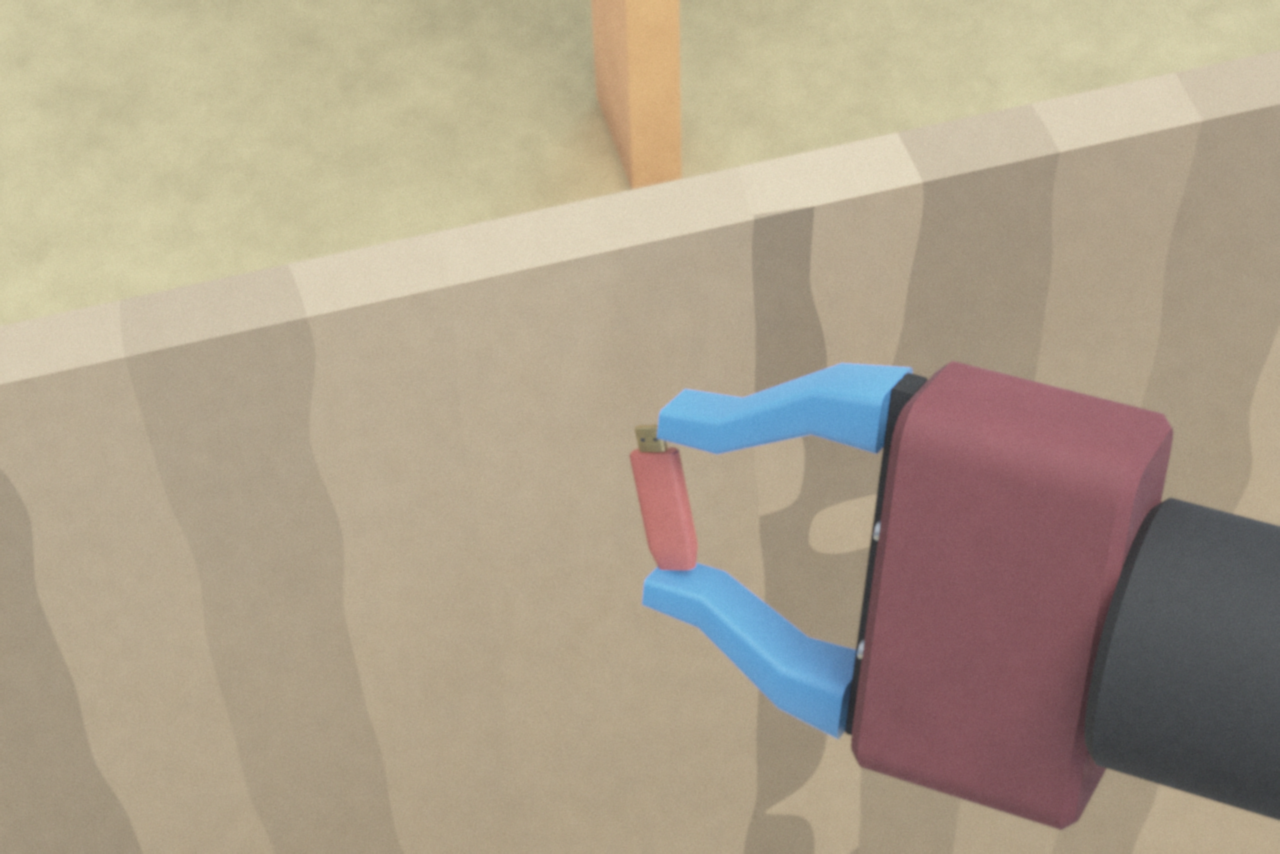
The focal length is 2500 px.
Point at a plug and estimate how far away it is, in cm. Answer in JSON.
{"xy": [663, 501], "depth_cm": 65.5}
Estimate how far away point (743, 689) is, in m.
0.86
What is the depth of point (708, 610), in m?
0.65
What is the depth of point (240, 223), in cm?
206.6
